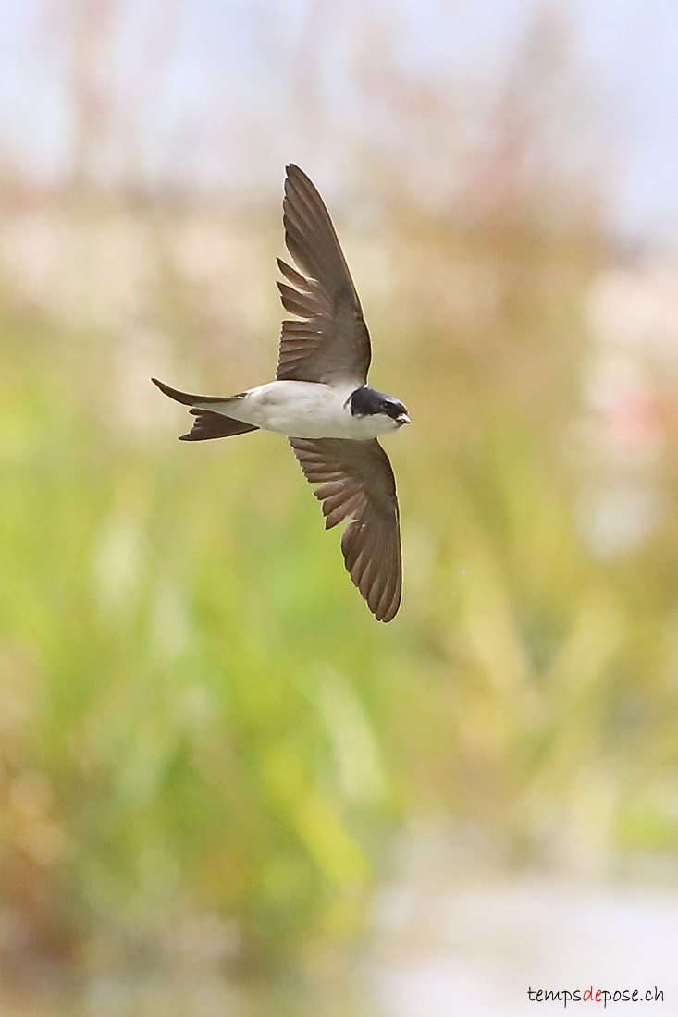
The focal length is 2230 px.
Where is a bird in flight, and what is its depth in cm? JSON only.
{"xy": [323, 399], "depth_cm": 126.1}
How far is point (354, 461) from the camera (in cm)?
137.7
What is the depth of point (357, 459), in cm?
137.6
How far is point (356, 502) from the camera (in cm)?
137.7
